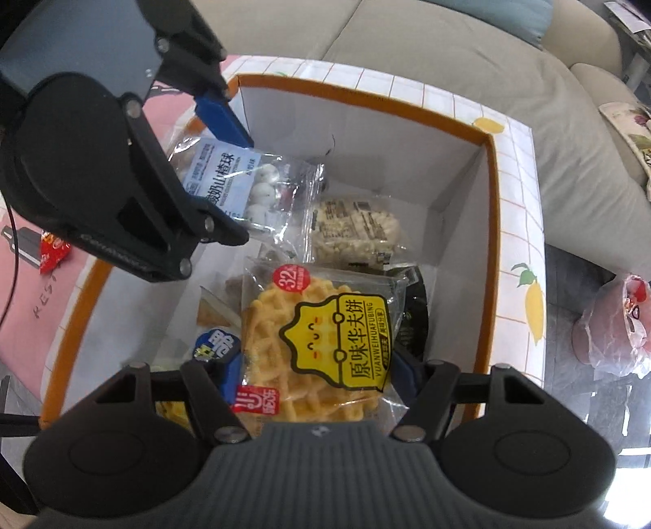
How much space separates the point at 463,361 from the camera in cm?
14.8

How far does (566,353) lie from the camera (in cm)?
62.3

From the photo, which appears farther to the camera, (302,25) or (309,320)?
(302,25)

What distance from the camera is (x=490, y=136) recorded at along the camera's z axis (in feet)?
0.61

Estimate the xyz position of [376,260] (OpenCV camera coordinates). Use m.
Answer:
(0.041, -0.010, 0.220)

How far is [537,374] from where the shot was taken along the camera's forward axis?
0.23 meters

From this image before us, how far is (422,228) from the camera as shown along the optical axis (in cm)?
28.1

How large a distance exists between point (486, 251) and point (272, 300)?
0.13 meters

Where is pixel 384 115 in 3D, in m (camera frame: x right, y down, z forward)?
(0.049, -0.122, 0.210)

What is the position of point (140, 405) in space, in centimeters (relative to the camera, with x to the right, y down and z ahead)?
(-4.4, 3.2, 6.0)

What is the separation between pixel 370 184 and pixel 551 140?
0.43 metres

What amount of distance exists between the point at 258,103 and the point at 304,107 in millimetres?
42

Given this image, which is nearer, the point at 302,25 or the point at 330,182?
the point at 330,182

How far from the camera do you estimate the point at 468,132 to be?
0.633ft

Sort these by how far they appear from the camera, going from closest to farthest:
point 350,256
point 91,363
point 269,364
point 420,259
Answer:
point 269,364 < point 91,363 < point 350,256 < point 420,259

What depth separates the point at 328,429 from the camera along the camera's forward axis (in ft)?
0.18

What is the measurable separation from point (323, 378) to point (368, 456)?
6.0 centimetres

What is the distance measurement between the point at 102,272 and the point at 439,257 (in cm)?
26.7

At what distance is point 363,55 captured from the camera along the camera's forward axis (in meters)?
0.43

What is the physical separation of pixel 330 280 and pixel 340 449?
9.1 centimetres

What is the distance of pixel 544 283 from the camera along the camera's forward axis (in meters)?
0.28

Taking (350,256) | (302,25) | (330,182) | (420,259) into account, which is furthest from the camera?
(302,25)

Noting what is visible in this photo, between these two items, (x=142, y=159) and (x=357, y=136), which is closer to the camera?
(x=142, y=159)
